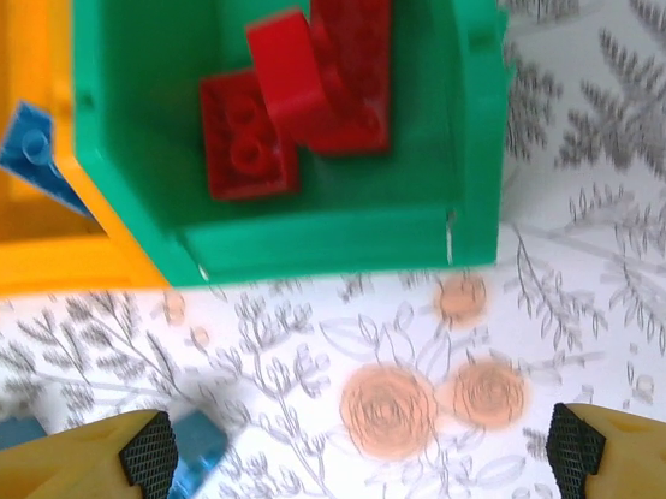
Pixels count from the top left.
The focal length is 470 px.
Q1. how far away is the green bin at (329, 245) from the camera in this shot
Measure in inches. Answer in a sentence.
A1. Its depth is about 6.3 inches.

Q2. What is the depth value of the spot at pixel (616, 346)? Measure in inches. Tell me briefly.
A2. 6.7 inches or so.

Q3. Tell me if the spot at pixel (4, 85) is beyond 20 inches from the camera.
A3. no

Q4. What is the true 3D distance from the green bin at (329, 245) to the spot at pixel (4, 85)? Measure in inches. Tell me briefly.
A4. ~8.0 inches

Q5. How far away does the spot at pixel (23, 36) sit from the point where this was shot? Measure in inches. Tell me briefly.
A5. Roughly 9.7 inches from the viewpoint.

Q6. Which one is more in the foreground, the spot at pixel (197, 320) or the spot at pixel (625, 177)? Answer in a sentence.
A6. That's the spot at pixel (625, 177).

